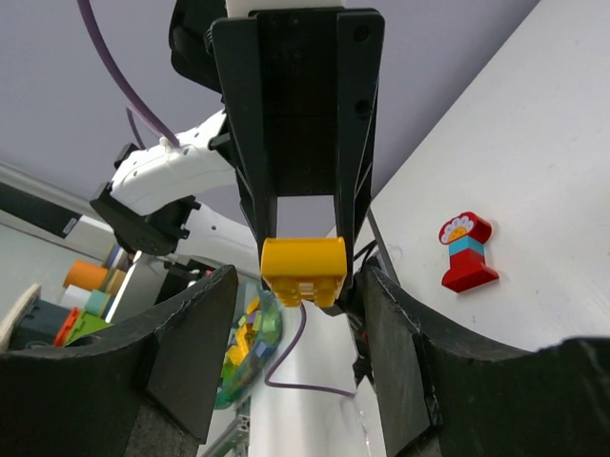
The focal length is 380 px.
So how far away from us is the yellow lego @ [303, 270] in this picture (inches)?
~5.5 inches.

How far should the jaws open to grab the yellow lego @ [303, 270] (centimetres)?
~3.2 centimetres.

